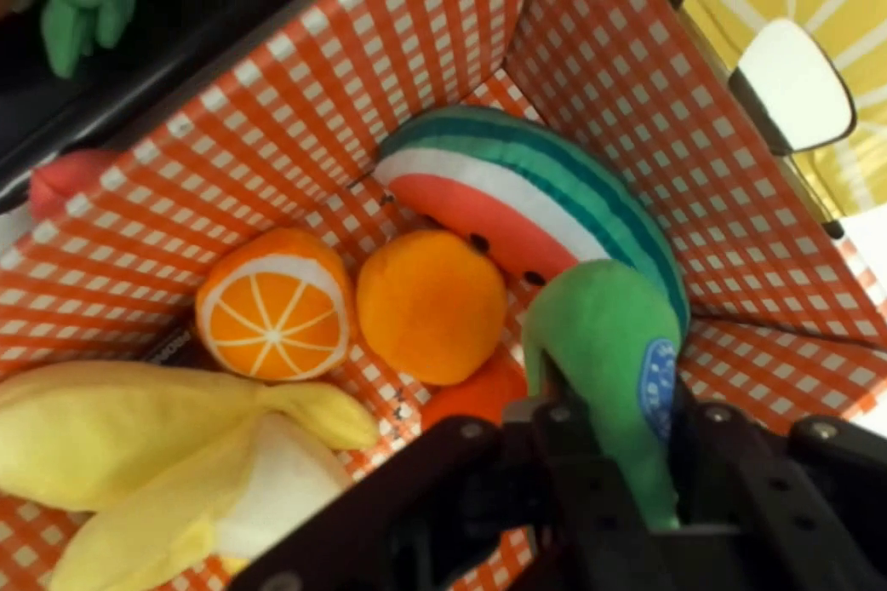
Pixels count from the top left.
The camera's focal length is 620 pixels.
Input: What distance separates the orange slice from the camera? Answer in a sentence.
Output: The depth is 20.9 cm.
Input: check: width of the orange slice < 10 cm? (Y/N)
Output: Y
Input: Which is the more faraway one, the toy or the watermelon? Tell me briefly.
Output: Farther: the watermelon
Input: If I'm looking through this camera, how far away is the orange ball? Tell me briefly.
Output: Looks like 21.1 cm.
